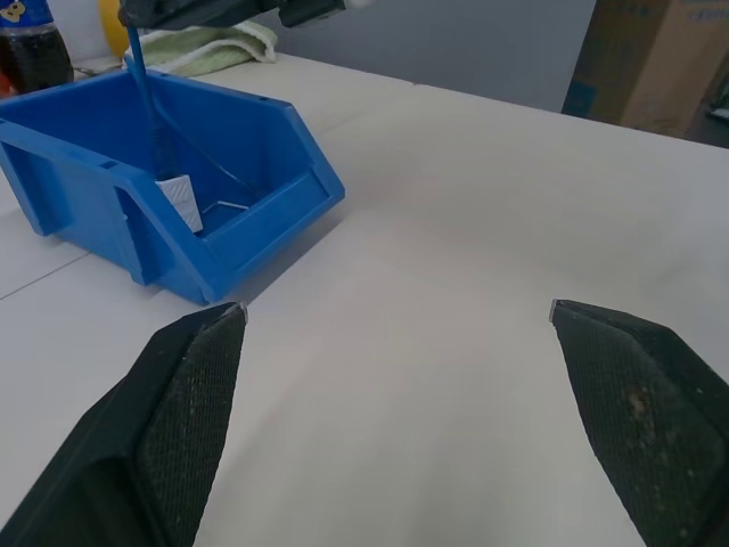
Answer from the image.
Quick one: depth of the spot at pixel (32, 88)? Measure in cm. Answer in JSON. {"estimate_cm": 47.9}
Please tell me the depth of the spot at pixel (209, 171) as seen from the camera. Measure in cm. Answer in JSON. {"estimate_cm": 31.9}
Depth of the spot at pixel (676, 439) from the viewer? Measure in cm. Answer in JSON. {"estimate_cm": 6.3}
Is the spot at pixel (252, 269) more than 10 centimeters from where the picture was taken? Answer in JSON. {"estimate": true}
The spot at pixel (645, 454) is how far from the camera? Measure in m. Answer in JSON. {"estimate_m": 0.069}
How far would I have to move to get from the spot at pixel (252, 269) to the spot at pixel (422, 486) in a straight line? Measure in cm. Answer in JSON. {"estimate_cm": 13.2}
